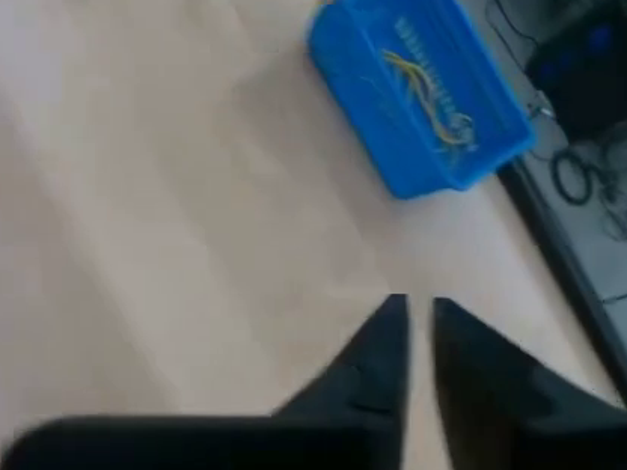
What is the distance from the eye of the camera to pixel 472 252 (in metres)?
0.35

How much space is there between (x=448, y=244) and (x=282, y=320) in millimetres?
142

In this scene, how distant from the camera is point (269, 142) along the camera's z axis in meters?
0.29

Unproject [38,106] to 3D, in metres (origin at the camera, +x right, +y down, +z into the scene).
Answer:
(-0.121, -0.058, 0.234)

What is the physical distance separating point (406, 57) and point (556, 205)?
187.2cm

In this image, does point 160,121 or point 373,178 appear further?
point 373,178

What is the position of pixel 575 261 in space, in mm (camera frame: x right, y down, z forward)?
(218, 22, 382)

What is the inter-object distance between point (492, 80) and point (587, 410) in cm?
32.5

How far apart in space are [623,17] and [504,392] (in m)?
2.39

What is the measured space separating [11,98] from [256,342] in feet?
0.50

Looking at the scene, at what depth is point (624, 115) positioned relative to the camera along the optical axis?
1984 mm

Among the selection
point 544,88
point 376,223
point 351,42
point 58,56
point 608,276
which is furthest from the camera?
point 544,88

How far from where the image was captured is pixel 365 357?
0.242 feet

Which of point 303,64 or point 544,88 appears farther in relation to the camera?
point 544,88

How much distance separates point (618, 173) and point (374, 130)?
8.525 ft

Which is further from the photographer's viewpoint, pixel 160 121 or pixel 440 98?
pixel 440 98

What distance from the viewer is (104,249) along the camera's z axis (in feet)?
0.75

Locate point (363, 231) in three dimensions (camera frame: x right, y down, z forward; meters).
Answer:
(0.032, -0.002, 0.303)

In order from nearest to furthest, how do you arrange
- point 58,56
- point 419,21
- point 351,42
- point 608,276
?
point 58,56 → point 351,42 → point 419,21 → point 608,276

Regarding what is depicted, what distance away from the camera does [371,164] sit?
32.4 centimetres

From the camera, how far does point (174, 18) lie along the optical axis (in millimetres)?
284

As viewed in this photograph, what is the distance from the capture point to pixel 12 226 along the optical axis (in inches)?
8.40

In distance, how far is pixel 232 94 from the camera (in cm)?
28.8
